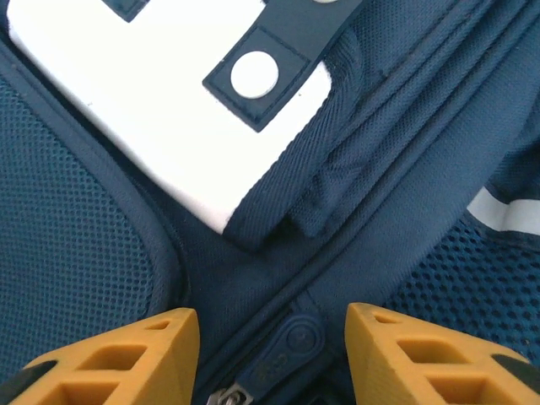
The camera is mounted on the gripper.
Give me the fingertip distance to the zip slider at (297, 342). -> About 1.1 cm.
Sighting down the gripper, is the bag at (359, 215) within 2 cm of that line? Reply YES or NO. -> NO.
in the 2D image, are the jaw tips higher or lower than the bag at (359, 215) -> Lower.
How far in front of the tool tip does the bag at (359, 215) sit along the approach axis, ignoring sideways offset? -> About 1.6 cm.
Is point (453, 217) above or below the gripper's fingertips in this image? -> Above.
